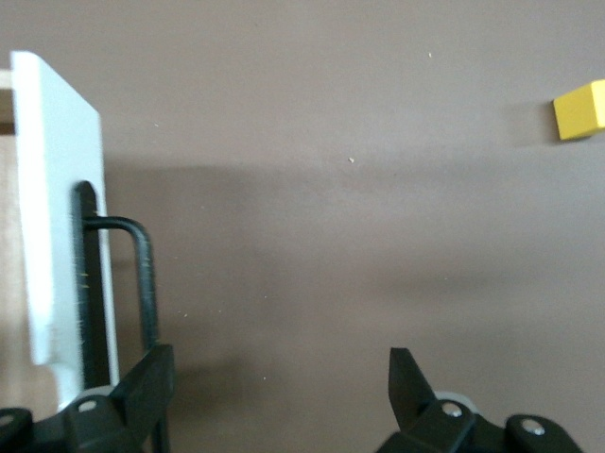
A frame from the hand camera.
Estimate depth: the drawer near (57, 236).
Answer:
16.7 cm, roughly.
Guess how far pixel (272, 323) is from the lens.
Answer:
Close to 36.3 cm.
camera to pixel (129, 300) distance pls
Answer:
Depth: 34.2 cm.
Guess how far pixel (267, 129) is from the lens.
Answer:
37.1 cm from the camera.
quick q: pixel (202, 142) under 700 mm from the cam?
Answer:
yes
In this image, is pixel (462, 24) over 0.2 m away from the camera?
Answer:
yes
